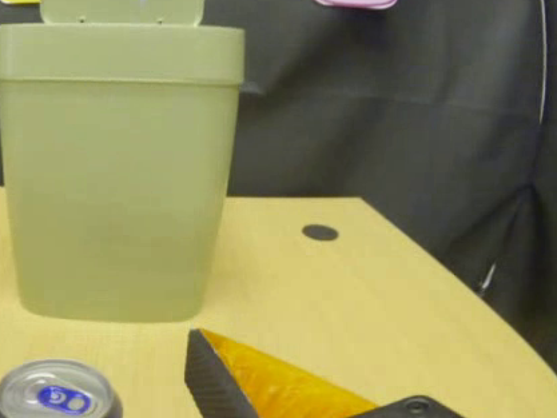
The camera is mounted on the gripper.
Is an olive-green garbage bin visible? -> Yes
Depth of pixel [370, 75] from the viewer? -> 73.9 cm
what is distance of pixel [416, 58] to the camera -> 73.9 cm
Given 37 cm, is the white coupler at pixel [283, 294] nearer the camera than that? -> I don't see any white coupler in this image.
